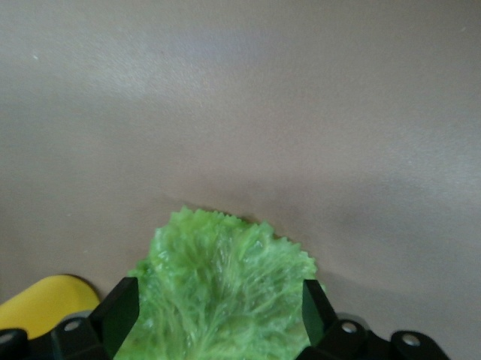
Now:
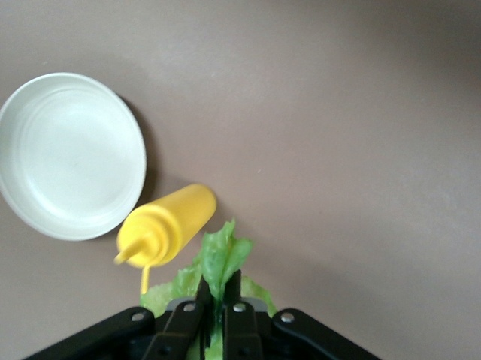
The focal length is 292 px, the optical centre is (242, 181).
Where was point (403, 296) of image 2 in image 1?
out of view
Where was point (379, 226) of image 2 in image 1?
[417, 294]
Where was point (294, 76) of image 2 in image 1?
[195, 29]
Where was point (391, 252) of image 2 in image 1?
[450, 339]
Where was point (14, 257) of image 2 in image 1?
out of view
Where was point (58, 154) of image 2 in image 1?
out of view
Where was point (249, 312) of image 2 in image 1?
on the gripper
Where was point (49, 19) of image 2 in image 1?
out of view
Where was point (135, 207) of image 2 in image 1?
out of view
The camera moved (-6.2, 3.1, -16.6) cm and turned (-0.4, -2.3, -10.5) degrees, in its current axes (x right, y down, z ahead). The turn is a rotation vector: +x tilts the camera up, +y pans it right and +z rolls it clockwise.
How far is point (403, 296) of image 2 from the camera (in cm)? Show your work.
Match in image 1: out of view, so can't triangulate
Estimated depth ≈ 33.7 cm
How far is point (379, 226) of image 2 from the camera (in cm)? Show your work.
Match in image 1: (417, 294)
Lens distortion: small
Corrected for the turn = (417, 294) rotated by (0.4, 2.3, 10.5) degrees = (409, 326)
Parallax in y = 326 − 226 = 100 px
Pixels from centre = 326 − 181 = 145 px
Depth = (focal length × move down − pixels from centre × move ahead) / parallax = (292 × 3.1 − 145 × (-16.6)) / 100 = (905.2 − (-2407)) / 100 = 3312.2 / 100 = 33.1 cm
